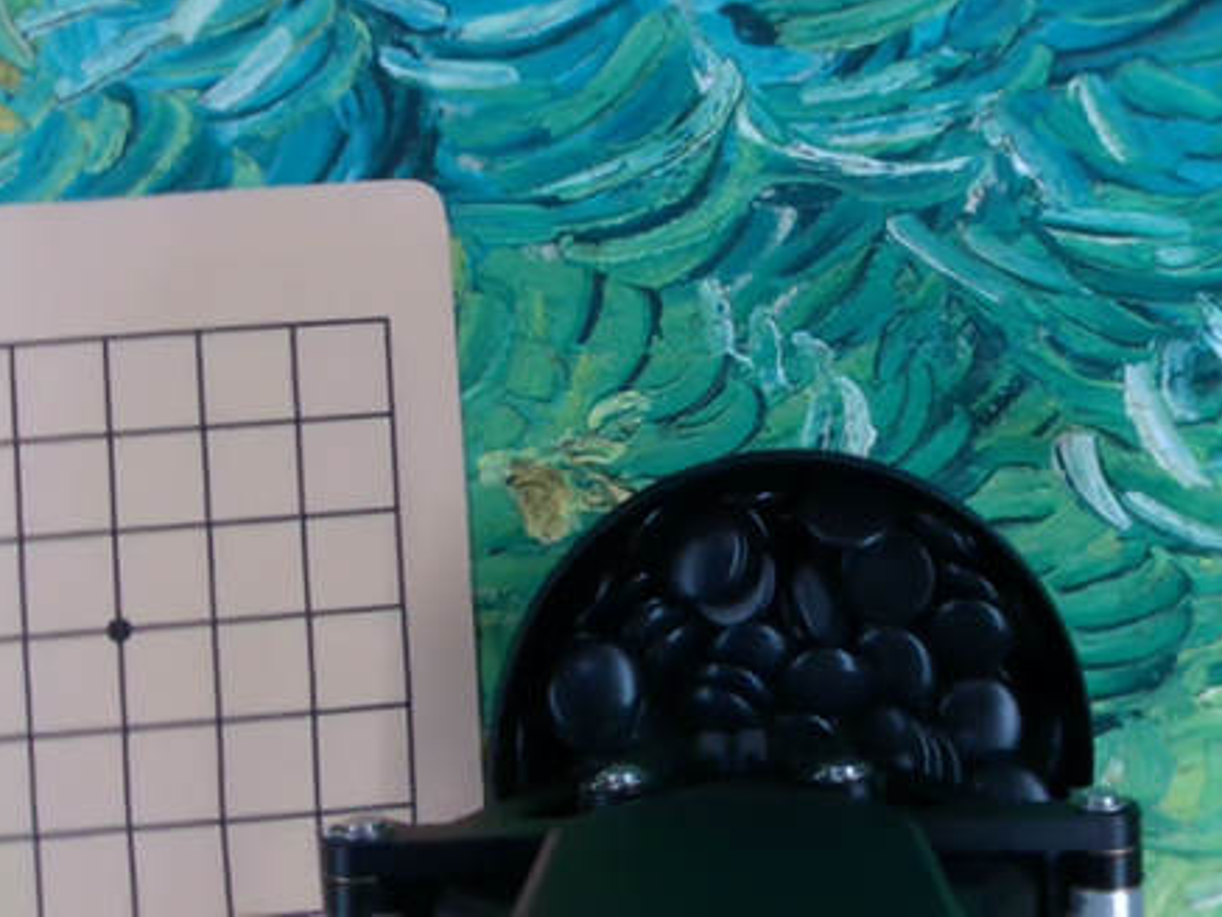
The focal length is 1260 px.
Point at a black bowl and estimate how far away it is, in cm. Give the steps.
Pixel: (826, 501)
Opposite edges: (520, 626), (1060, 624)
Size in the image = √((1060 − 520)² + (626 − 624)²) = 540 px
True size ≈ 11.9 cm
Depth = focal length × true size ÷ size in the image = 1260 × 11.9 ÷ 540 = 27.8 cm
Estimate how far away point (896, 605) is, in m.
0.283
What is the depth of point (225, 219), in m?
0.319
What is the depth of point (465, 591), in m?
0.316
